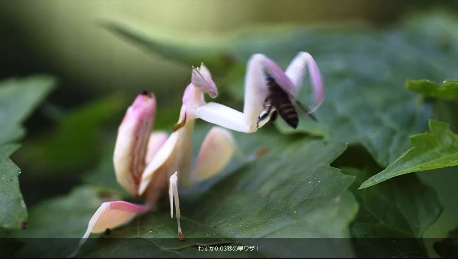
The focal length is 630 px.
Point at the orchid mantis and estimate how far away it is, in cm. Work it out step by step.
Location: (174, 149)
Opposite edges: (77, 249), (307, 53)
Size in pixels = √((307 - 77)² + (249 - 53)²) = 302 px
Real size ≈ 5.6 cm
Depth = focal length × real size / size in pixels = 630 × 5.6 / 302 = 11.7 cm
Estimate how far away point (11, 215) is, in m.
0.09
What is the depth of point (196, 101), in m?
0.12
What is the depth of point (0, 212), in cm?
9.2
